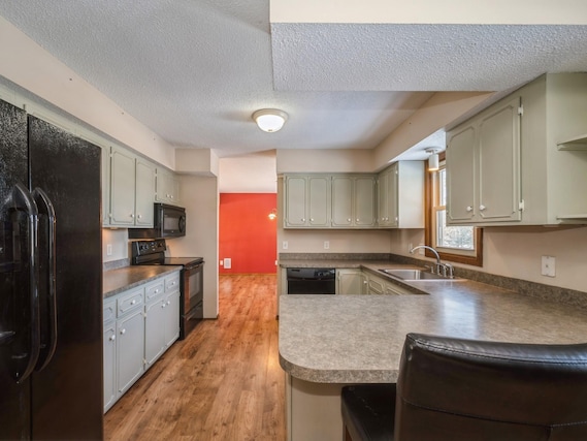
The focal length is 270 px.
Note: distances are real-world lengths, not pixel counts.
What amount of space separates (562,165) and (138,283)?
2812 millimetres

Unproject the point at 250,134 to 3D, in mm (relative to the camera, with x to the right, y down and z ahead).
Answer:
(-507, -984, 3074)

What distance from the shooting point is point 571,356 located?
1.83 feet

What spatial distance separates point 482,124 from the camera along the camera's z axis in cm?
177

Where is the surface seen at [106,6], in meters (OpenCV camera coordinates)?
(-0.90, -1.03, 1.25)

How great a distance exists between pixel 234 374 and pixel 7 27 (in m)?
2.82

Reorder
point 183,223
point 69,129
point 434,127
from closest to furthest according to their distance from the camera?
point 69,129
point 434,127
point 183,223

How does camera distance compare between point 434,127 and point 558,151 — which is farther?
point 434,127

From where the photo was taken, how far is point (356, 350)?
954 mm

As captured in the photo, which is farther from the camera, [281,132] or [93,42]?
[281,132]

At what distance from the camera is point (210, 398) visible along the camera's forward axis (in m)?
2.11

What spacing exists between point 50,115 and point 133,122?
0.93 m

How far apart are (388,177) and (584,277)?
212 cm

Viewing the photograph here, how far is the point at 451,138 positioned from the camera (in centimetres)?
207

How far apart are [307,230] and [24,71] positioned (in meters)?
3.19

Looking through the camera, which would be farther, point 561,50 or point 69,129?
point 69,129

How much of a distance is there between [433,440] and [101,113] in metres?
2.67

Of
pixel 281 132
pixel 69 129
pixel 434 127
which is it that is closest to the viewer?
pixel 69 129

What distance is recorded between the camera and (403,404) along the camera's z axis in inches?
24.3

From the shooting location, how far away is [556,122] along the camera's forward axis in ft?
4.53

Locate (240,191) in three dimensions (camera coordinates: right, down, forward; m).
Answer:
(-1.44, -0.78, 7.22)

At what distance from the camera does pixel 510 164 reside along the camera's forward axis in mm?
1564

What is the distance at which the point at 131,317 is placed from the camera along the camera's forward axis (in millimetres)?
2089
